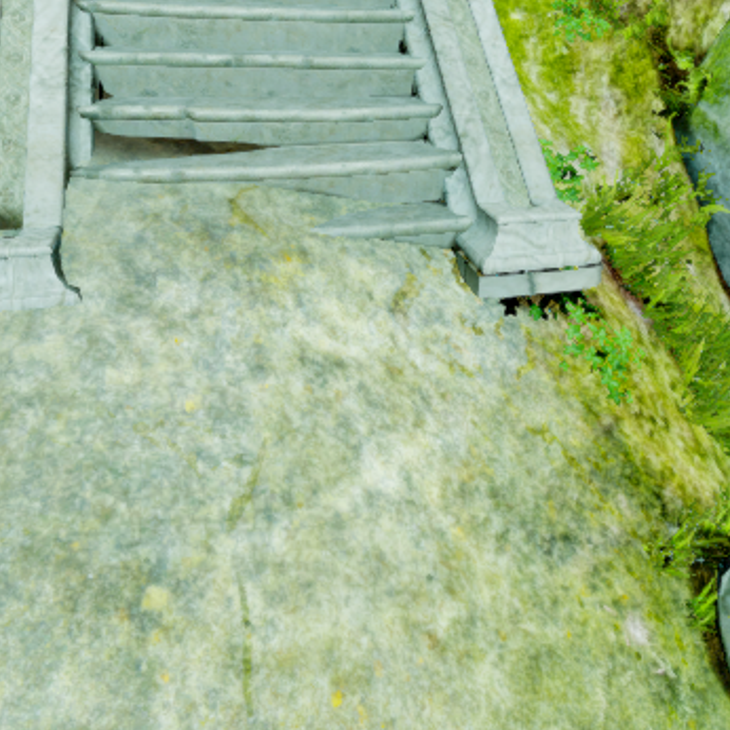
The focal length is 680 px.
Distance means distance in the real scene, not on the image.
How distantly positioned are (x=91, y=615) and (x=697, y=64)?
567cm

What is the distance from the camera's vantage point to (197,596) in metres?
2.56

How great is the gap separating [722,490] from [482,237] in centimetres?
204

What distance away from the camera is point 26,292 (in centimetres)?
305

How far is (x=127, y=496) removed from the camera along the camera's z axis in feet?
8.76

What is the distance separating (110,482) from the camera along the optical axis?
2.68m

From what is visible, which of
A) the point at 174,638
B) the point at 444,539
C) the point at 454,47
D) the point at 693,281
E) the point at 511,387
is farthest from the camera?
the point at 693,281

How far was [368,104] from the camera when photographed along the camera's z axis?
3.98 meters

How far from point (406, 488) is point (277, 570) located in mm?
638

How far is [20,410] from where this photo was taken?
2.79 meters

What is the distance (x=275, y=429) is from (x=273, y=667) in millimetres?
881

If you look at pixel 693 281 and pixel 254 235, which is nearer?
pixel 254 235

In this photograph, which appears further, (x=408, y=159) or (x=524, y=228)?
(x=408, y=159)

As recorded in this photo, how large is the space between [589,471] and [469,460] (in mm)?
664

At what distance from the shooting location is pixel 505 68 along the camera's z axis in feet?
13.0

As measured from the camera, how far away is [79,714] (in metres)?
2.32

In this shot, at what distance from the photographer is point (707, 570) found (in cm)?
333

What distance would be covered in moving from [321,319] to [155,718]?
1687mm

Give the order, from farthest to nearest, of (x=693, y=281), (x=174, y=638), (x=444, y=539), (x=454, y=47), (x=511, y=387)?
(x=693, y=281) → (x=454, y=47) → (x=511, y=387) → (x=444, y=539) → (x=174, y=638)

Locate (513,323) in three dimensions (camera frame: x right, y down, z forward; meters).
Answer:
(0.83, -0.24, 3.64)

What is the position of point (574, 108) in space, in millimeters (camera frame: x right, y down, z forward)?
(1683, -2055, 5019)

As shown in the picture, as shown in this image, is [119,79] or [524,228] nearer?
[524,228]

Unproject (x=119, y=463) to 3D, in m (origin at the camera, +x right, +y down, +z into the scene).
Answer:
(-0.91, 0.34, 2.73)
